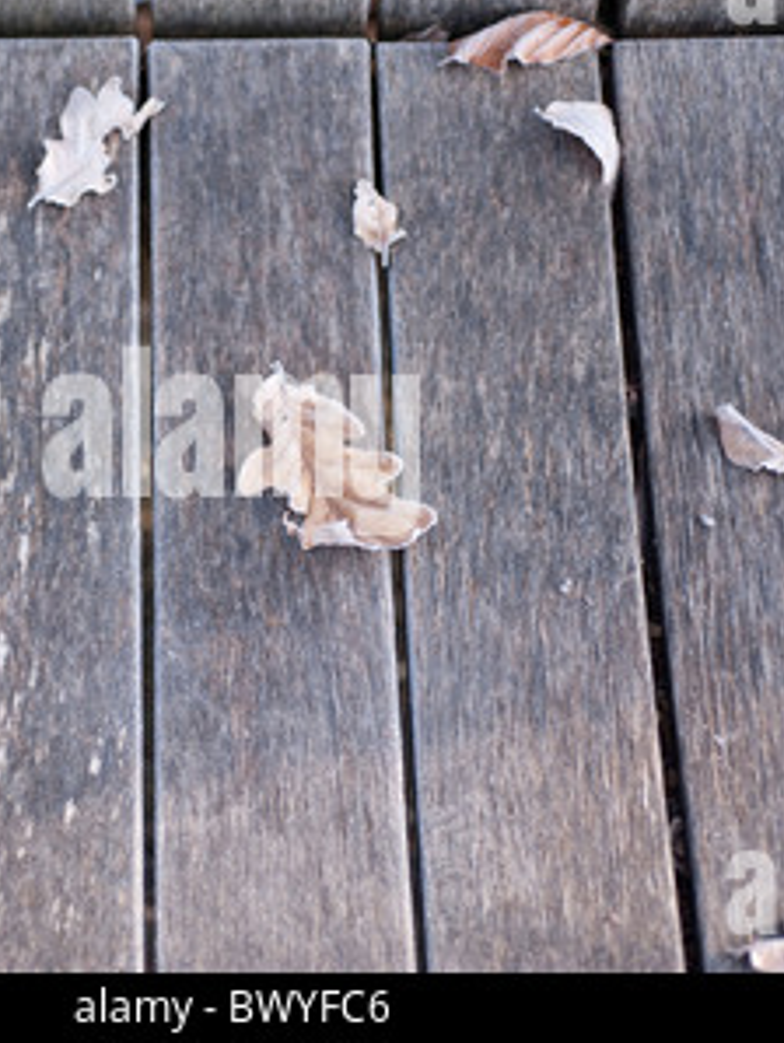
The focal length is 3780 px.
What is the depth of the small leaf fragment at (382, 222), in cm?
147.5
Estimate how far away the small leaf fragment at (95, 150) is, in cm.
148.3
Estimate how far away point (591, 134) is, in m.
1.482
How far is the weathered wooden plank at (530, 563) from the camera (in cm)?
145.0
